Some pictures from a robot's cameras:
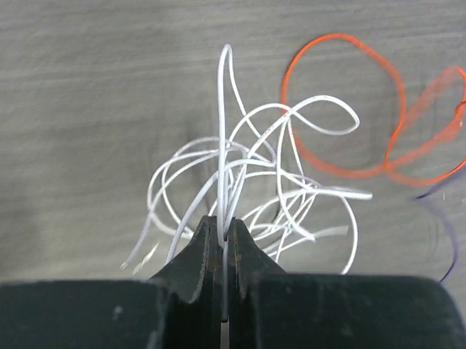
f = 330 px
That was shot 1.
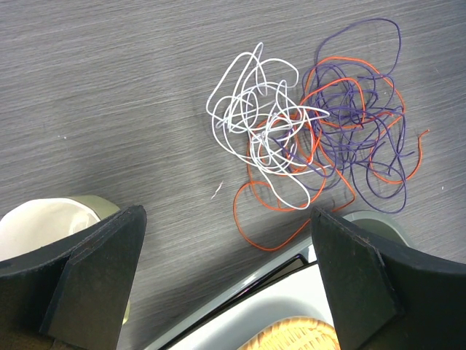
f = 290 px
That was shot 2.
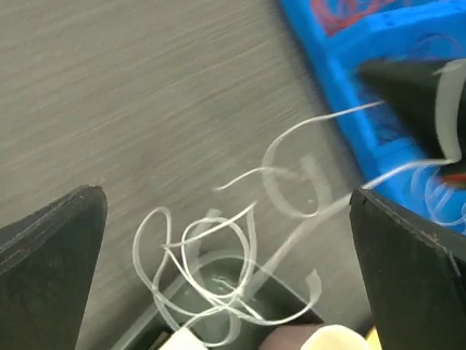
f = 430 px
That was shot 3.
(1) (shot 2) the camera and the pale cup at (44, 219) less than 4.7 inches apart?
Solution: no
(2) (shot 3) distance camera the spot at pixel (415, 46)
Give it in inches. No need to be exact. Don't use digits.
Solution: twenty-five inches
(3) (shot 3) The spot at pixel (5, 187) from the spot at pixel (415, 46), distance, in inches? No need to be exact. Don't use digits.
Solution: twenty-three inches
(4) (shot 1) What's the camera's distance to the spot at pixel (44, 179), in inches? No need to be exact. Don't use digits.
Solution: eight inches
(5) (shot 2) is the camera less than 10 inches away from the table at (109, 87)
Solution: no
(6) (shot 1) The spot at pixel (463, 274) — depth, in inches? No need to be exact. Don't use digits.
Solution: eleven inches
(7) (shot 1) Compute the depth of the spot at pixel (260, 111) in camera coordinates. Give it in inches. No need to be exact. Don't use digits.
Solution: nine inches
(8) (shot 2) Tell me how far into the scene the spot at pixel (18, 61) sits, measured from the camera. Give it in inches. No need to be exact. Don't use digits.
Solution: twelve inches
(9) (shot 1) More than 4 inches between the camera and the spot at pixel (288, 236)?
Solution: yes
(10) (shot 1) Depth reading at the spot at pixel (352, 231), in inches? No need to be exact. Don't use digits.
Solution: ten inches
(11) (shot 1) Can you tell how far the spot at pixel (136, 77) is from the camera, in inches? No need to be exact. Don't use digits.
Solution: eight inches
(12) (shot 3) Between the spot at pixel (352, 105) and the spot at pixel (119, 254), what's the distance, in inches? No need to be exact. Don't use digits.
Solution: thirteen inches
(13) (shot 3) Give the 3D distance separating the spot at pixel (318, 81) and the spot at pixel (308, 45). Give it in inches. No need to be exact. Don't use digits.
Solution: two inches
